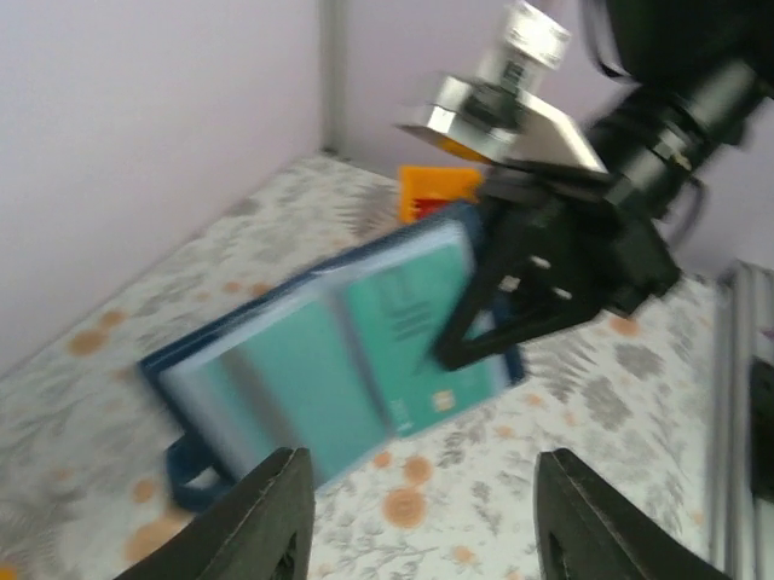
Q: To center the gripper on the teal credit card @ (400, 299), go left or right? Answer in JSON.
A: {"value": "left"}
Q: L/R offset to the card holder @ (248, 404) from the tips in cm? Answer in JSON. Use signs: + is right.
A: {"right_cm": -7.2}
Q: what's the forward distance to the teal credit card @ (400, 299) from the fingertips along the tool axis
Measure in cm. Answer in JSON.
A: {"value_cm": 13.8}
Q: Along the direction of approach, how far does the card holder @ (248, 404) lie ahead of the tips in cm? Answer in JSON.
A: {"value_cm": 10.2}
